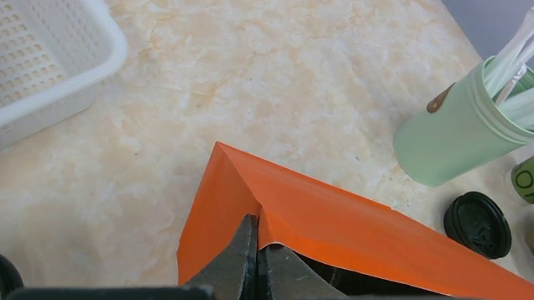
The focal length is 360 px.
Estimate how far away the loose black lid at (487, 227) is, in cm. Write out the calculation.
Physical size: about 10.1 cm
Edge pixels: (449, 206), (512, 241)
Size in the image = sqrt((512 - 449)^2 + (241 - 206)^2) = 72 px
Distance = focal length * physical size / size in the image = 360 * 10.1 / 72 = 50.5 cm
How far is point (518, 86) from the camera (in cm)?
43.7
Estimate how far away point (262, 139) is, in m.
0.463
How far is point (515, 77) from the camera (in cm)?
35.5
